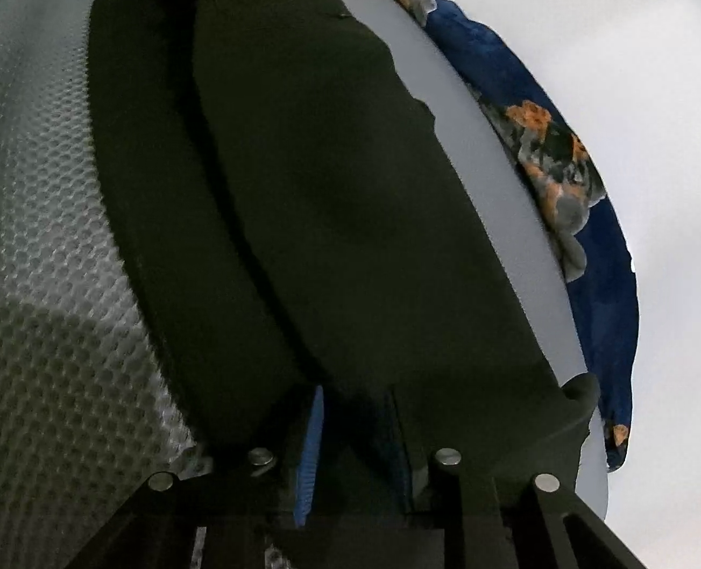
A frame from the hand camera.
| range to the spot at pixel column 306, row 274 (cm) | 12.5 |
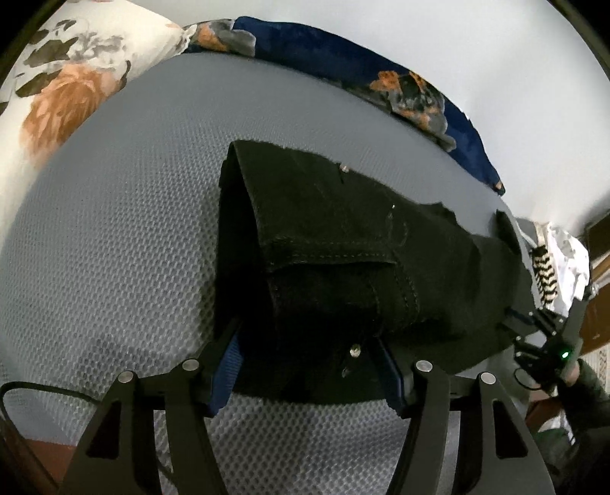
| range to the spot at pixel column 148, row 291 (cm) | 13.3 |
